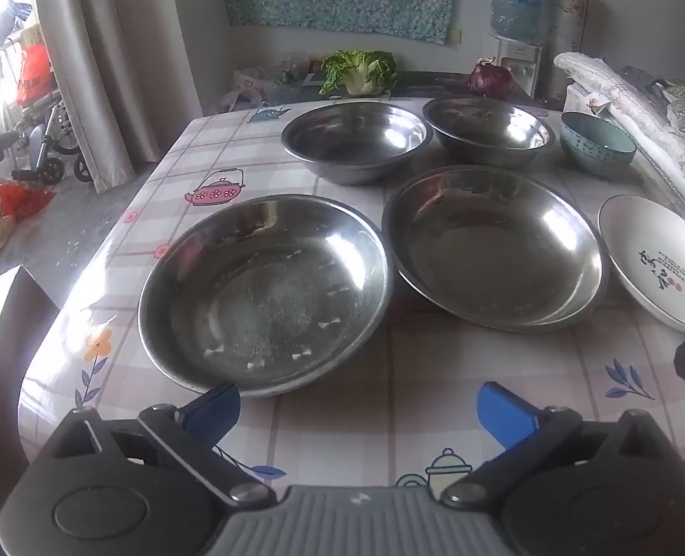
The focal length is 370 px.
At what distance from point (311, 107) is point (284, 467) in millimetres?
531

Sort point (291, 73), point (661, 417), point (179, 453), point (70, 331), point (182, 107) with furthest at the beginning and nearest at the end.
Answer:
1. point (291, 73)
2. point (182, 107)
3. point (70, 331)
4. point (661, 417)
5. point (179, 453)

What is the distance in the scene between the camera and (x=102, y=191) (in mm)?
1407

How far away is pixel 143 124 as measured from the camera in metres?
1.375

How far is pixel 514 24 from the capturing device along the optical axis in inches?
55.72

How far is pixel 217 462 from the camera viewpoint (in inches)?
2.67

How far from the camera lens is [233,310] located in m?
0.281

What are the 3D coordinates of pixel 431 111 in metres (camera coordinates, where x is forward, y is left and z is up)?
(0.415, -0.108, 0.208)

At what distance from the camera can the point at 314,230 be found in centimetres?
31.7

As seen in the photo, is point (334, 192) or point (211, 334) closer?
point (211, 334)

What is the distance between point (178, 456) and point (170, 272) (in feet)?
0.791

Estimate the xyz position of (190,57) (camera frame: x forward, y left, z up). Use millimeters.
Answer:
(1383, 712, 1035)

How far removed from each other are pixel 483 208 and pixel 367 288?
15.7 cm

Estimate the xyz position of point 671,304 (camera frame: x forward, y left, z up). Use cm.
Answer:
(24.2, -30.9, -1.9)

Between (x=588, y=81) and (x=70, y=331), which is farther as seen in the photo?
(x=588, y=81)

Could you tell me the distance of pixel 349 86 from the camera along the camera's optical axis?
0.688m

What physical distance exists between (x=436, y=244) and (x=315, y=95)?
566mm

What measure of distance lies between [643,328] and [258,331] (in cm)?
32.6

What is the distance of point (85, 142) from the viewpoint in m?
1.223

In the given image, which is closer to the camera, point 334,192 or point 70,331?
point 70,331

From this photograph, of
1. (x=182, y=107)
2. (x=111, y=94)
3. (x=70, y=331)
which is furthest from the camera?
(x=182, y=107)

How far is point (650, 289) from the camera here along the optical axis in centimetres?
25.5

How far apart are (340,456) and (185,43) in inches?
69.81
